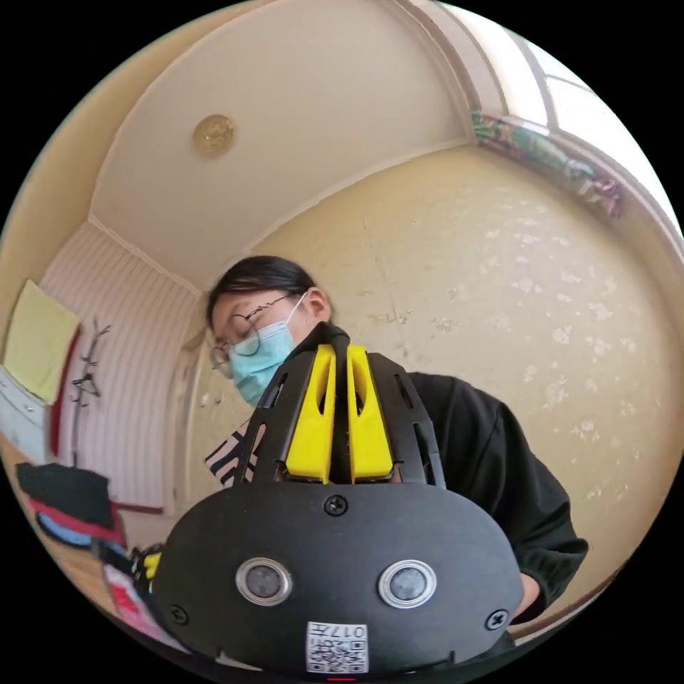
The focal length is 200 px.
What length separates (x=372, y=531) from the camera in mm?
40
